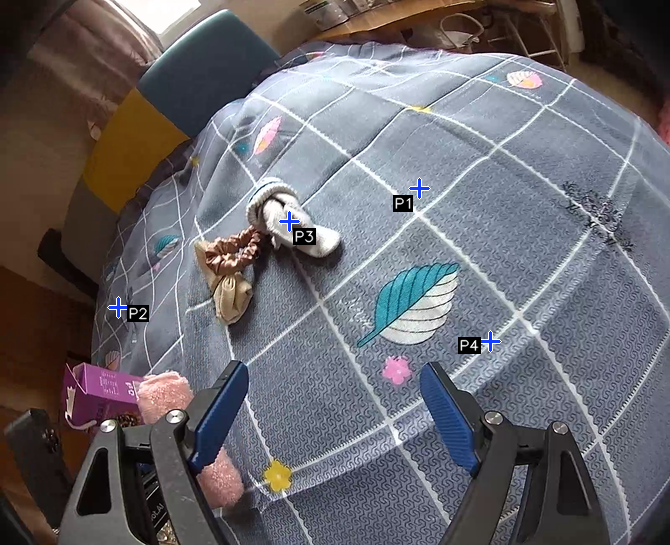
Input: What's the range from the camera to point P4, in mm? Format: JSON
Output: {"result_mm": 133}
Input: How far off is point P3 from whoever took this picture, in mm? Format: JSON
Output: {"result_mm": 210}
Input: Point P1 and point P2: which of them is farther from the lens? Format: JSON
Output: {"result": "point P2"}
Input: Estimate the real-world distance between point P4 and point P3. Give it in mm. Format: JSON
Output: {"result_mm": 177}
